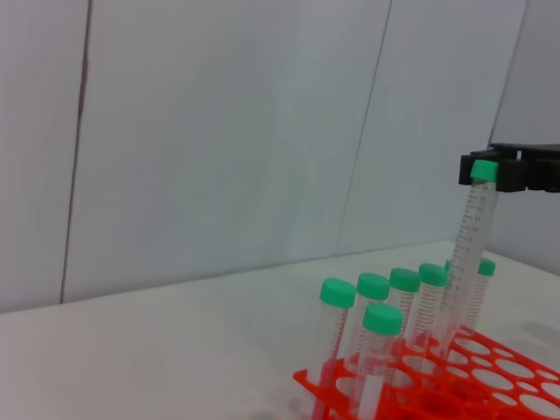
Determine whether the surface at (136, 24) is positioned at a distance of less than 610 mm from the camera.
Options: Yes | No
Yes

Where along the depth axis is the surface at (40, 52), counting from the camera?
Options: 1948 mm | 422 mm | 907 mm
422 mm

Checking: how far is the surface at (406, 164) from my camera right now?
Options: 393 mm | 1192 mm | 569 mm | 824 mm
824 mm

